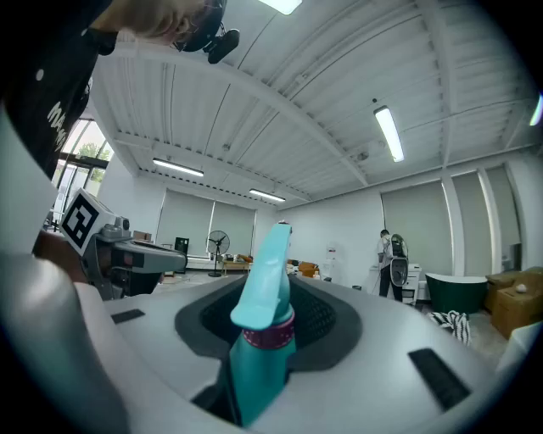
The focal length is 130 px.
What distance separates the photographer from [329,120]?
1475 mm

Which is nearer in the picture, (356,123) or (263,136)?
(356,123)

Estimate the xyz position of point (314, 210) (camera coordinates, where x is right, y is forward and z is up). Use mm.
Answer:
(1401, 4162, 110)

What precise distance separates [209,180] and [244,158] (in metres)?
1.723

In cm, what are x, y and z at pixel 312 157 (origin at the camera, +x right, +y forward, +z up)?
(78.9, 233.5, 112.0)

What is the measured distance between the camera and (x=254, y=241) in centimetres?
494.4

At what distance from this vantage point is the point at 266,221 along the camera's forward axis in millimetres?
5348

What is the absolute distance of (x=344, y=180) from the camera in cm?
305.0

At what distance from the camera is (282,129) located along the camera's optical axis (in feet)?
5.721

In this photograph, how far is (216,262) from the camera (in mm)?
3977

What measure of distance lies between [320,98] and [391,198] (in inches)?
108.34

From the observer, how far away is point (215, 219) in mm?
4374

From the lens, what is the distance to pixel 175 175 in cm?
338.0

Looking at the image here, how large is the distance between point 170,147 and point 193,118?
1.048 metres

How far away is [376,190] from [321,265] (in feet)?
8.456

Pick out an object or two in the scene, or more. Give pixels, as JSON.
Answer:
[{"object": "bottle", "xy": [263, 335]}]

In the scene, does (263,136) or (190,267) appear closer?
(263,136)

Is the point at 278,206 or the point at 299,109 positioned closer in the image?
the point at 299,109
